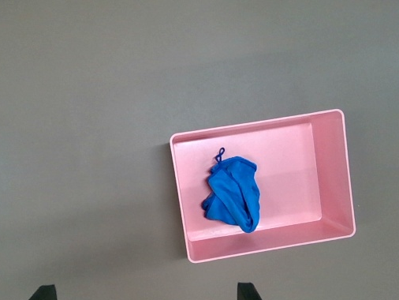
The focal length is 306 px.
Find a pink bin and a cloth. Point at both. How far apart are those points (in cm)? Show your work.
Pink bin: pixel (332, 177), depth ≈ 60.3 cm
Cloth: pixel (232, 193), depth ≈ 61.1 cm
Offset in the image plane ≈ 20.1 cm
Depth offset = 61.1 - 60.3 = 0.8 cm
Total distance = √(offset in the image plane² + depth offset²) = √(20.1² + 0.8²) = 20.1 cm
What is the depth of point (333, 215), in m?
0.620
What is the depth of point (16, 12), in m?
0.610
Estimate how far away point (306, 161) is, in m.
0.649
